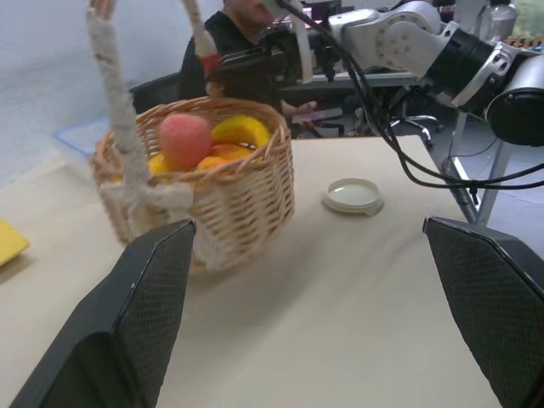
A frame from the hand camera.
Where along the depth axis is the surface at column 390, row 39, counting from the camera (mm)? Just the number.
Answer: 327
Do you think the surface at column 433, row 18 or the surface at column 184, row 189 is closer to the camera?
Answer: surface at column 184, row 189
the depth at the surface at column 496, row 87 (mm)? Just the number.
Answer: 314
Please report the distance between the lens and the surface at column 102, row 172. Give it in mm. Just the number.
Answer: 284
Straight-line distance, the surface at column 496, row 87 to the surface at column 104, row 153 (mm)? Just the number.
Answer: 381
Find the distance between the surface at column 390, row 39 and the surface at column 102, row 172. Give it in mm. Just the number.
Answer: 298
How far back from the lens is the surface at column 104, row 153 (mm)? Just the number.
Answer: 322
